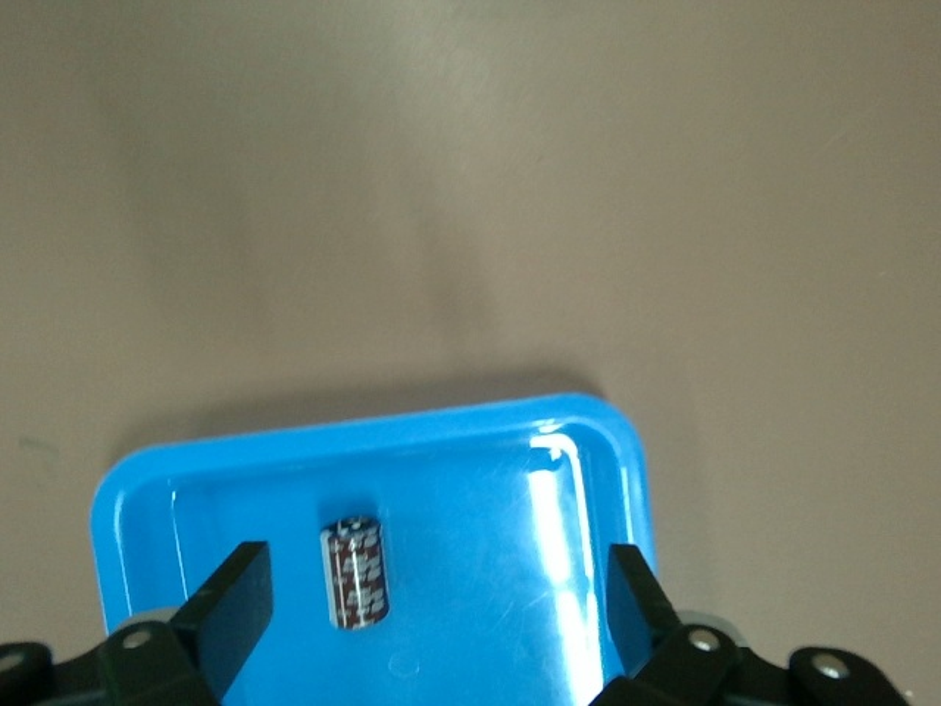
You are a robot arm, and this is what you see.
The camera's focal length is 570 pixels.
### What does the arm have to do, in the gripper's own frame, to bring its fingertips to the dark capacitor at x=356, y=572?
Left by 0.046 meters / down by 0.049 meters / forward by 0.102 meters

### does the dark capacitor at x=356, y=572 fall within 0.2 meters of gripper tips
Yes

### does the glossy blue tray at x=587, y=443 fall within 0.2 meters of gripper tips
Yes

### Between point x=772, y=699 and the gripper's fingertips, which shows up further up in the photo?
The gripper's fingertips

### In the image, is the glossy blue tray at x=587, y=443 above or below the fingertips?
Above

